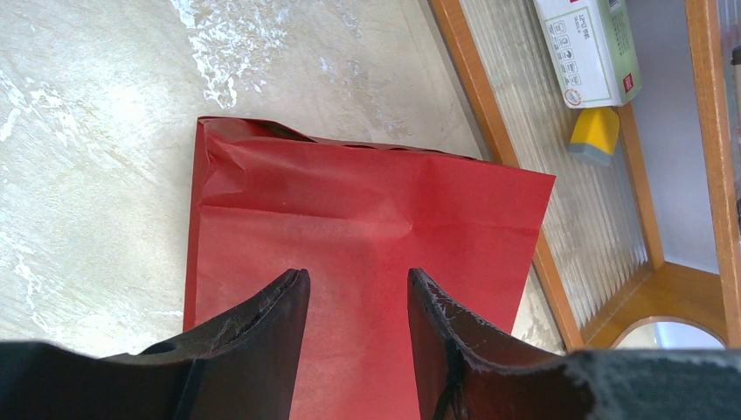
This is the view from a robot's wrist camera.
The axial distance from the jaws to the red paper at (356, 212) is 7.0 cm.
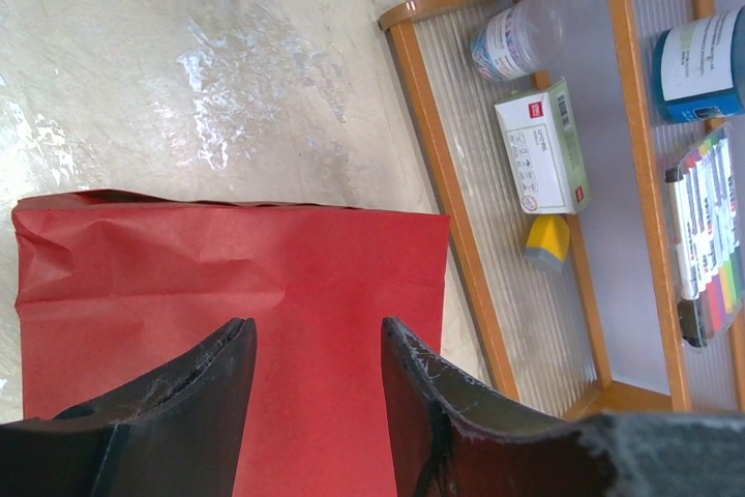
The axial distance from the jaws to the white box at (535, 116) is 26.1 cm.
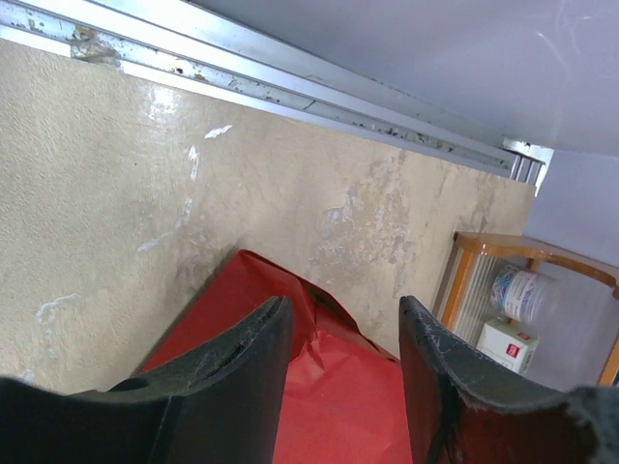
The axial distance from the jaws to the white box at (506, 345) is 13.3 cm.
